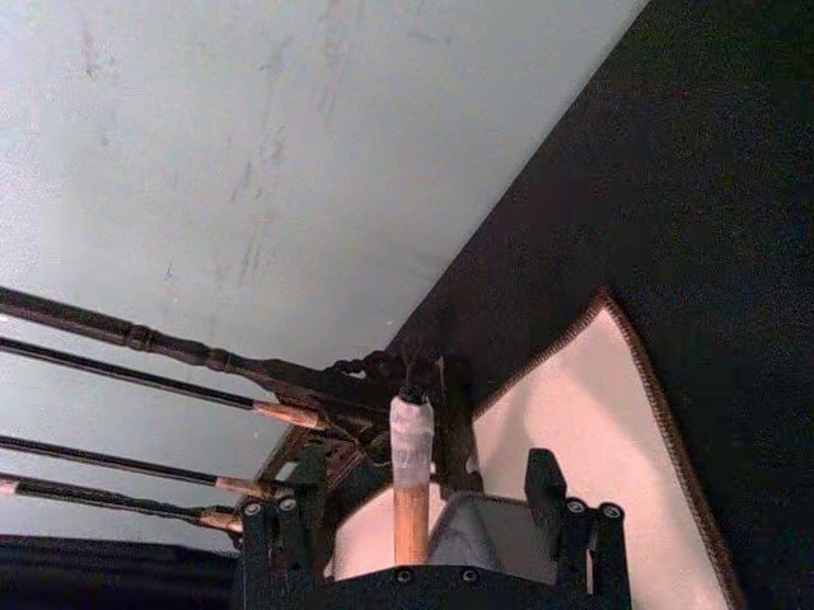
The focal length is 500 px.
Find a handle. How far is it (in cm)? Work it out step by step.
Pixel: (408, 503)
Endpoints: (393, 479), (429, 479)
Size in pixels = 429 − 393 = 36 px
True size ≈ 1.2 cm
Depth = focal length × true size ÷ size in pixels = 500 × 1.2 ÷ 36 = 16.7 cm
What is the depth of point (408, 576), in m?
0.097
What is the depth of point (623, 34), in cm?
29.7
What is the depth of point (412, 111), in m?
0.339
